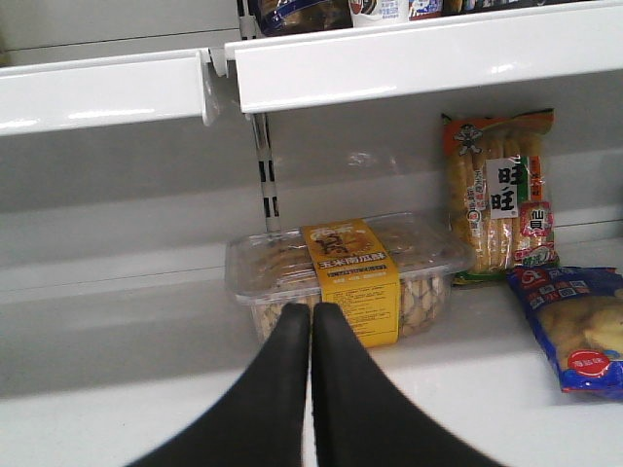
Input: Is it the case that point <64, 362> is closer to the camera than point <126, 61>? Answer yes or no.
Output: no
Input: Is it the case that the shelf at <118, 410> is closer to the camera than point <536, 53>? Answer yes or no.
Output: no
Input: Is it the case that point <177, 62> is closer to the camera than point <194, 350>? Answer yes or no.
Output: yes
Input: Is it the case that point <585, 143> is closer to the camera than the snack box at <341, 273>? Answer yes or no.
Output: no
